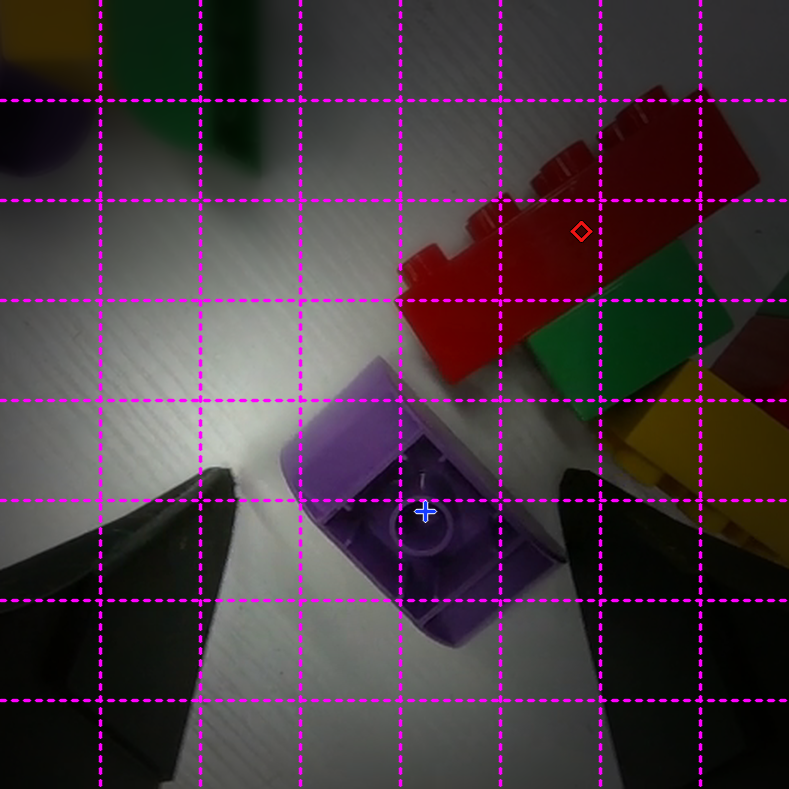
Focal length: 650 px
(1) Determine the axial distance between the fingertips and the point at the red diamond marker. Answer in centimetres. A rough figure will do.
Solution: Still 1 centimeter.
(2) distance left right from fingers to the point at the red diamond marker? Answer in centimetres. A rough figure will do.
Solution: It comes to 3 centimeters to the right.
